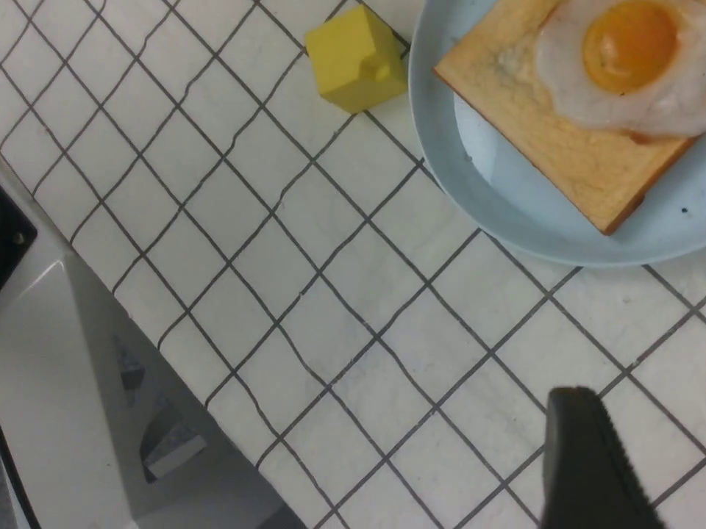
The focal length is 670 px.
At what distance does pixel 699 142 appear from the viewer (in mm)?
280

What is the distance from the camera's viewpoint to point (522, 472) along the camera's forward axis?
12.08 inches

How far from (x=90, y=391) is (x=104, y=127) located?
18.4 cm

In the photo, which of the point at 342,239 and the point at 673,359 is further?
the point at 342,239

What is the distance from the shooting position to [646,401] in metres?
0.283

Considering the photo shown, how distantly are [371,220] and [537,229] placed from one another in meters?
0.091

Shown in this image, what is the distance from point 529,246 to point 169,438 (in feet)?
1.332

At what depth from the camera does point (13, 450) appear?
53.6 cm

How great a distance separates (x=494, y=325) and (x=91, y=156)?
29.2 centimetres

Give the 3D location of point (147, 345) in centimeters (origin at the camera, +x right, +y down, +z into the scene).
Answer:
(-15.1, 6.0, 51.1)

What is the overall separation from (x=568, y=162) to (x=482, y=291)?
74mm

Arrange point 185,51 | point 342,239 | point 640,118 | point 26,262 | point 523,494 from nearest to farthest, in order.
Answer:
point 640,118 → point 523,494 → point 342,239 → point 185,51 → point 26,262

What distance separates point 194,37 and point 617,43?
0.850 feet

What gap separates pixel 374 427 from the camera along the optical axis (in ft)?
1.130

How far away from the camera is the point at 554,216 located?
309 mm

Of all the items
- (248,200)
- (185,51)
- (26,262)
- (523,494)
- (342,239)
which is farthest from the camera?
(26,262)

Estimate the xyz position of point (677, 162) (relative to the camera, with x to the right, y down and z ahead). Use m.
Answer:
(0.143, -0.045, 0.284)

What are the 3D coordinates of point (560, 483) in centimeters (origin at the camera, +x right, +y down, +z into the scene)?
(2.7, 2.8, 8.4)

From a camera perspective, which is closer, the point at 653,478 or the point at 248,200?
the point at 653,478

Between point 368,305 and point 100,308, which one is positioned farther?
point 100,308

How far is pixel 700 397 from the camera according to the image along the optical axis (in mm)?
274

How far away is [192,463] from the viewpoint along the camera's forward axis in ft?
1.937

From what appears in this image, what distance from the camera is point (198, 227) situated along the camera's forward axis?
41.0 cm
